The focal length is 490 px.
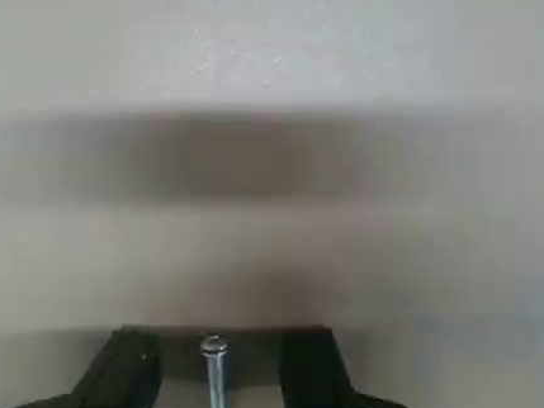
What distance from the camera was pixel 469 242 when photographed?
0.159 metres

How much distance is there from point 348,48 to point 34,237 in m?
0.116

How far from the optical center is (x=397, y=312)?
0.534 feet

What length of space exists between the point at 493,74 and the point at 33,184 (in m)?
0.148

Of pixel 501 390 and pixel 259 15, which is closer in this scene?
pixel 259 15

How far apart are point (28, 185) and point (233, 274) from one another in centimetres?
7.1

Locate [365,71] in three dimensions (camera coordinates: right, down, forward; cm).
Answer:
(2.8, -4.0, 15.0)

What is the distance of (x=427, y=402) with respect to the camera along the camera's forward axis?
0.168m

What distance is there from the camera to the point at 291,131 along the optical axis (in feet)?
0.499

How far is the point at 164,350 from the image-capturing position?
0.531 feet

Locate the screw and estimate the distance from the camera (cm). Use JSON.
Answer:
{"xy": [214, 375], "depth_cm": 16.0}

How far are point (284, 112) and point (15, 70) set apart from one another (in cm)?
8.4

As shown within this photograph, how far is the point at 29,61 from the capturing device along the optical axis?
147mm

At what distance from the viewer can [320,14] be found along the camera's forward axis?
0.481ft

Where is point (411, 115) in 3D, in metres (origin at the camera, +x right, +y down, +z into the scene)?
(0.043, -0.027, 0.152)

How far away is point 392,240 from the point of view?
15.9 centimetres
